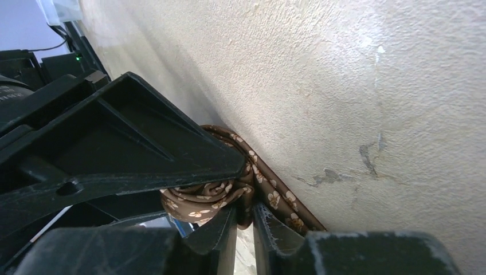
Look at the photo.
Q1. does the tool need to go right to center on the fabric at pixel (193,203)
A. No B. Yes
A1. A

